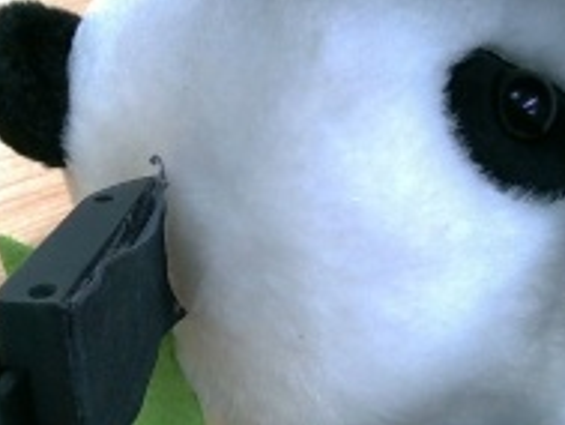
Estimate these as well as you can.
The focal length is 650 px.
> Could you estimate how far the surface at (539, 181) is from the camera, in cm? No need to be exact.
10cm
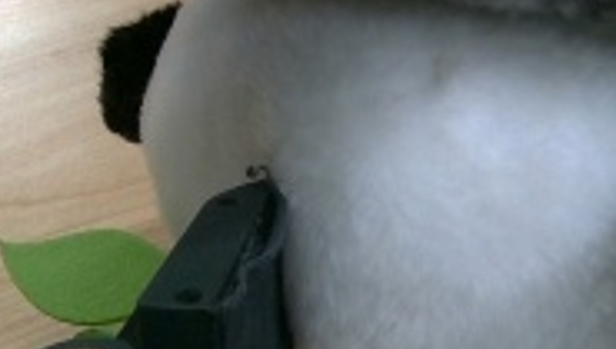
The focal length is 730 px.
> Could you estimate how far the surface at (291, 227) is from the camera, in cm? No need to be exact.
9cm
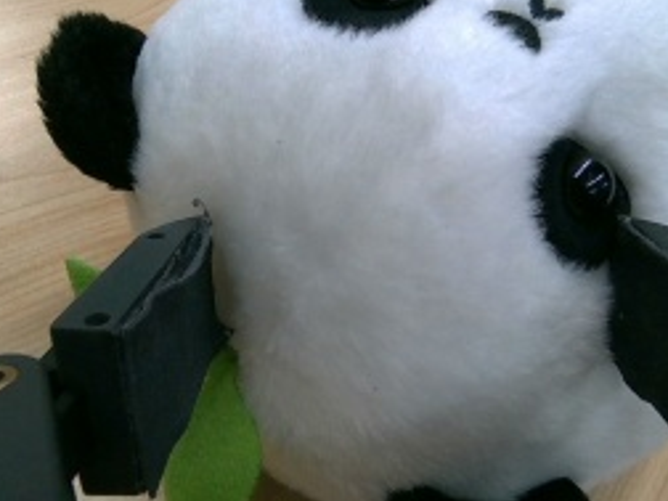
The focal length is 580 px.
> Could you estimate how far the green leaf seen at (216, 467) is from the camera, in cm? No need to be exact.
11cm
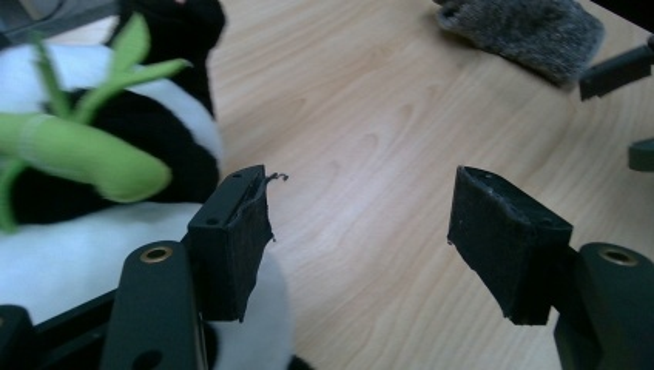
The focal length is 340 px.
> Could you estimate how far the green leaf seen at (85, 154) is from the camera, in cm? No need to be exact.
10cm
